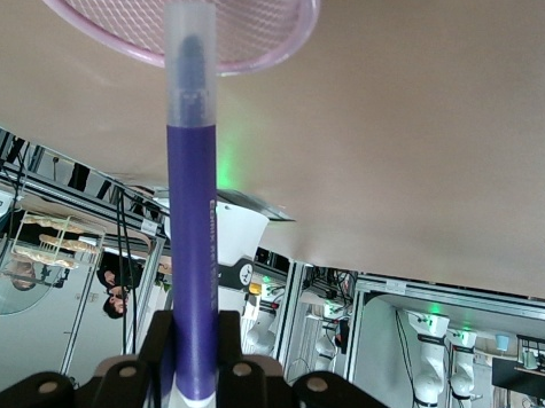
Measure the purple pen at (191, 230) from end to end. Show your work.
Physical span ≈ 12.5 cm
Endpoints: (190, 2), (193, 404)
Apparent span = √((193 − 190)² + (404 − 2)²) = 402 px
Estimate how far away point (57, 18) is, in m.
0.337
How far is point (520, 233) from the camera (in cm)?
61.9
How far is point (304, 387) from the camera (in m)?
0.108
